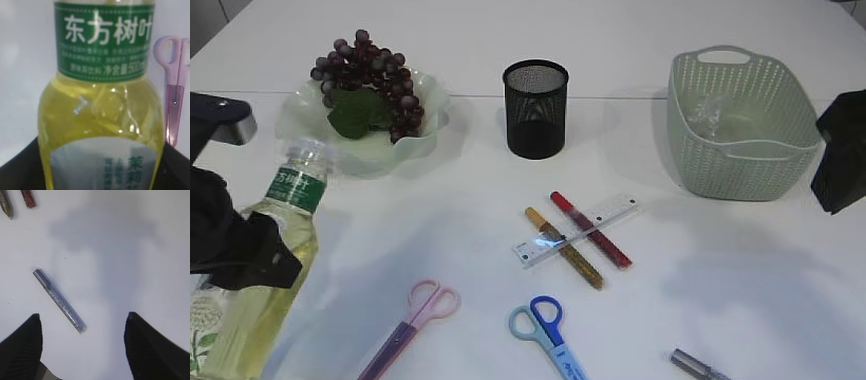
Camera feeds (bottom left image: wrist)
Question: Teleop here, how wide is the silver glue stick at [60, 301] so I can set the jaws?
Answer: 0.7 inches

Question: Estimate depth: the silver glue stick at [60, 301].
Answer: 12.5 inches

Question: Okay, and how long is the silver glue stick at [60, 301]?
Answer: 5.2 inches

